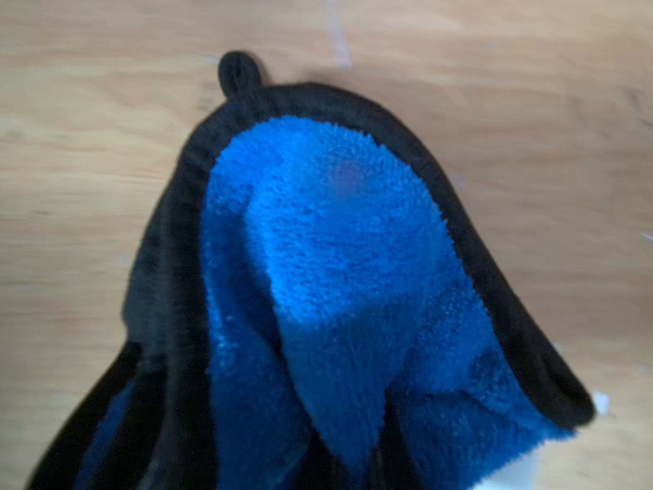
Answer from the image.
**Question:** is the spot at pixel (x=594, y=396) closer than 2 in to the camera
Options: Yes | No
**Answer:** No

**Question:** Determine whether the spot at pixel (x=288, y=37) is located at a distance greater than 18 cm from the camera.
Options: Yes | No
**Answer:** No

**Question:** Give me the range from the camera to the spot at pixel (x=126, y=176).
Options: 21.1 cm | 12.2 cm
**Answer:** 12.2 cm

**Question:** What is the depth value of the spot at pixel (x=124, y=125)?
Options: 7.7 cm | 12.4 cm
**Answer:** 12.4 cm

